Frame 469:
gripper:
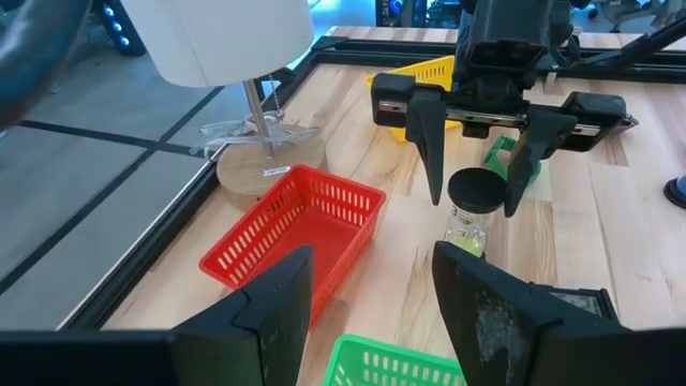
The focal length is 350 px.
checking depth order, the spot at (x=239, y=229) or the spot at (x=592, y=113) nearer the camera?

The spot at (x=592, y=113).

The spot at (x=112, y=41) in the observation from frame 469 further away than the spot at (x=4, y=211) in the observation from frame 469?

Yes.

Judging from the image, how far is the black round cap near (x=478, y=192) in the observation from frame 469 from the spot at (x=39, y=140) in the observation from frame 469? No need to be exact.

295 centimetres.

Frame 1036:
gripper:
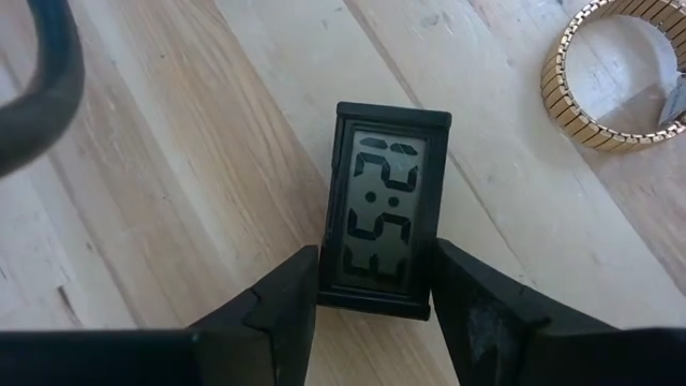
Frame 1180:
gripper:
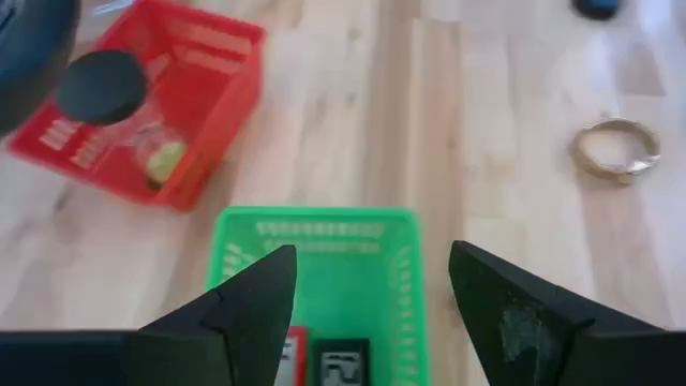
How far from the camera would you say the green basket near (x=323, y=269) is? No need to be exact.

24 centimetres.

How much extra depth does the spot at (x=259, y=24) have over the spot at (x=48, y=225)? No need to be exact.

8 centimetres.

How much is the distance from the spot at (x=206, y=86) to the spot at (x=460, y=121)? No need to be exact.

22 centimetres.

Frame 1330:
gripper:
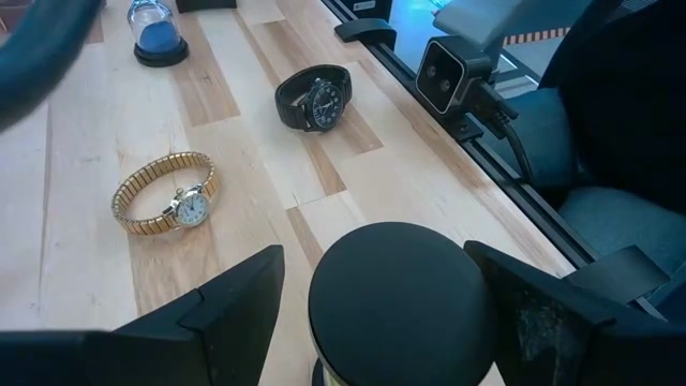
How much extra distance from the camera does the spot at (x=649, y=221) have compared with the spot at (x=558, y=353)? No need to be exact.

43 centimetres.

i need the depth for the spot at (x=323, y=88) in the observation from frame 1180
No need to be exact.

30 centimetres.

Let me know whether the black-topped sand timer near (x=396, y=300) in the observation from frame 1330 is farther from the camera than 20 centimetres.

No.

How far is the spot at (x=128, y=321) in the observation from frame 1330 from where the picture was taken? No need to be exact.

17 centimetres.

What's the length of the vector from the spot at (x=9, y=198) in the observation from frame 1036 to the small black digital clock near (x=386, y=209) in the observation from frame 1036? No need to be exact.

13 centimetres.

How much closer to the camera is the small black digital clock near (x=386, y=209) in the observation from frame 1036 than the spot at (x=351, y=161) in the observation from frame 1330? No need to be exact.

14 centimetres.

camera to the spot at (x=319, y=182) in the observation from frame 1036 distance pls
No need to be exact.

12 centimetres.

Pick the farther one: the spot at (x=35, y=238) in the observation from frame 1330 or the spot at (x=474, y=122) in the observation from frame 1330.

The spot at (x=474, y=122) in the observation from frame 1330.

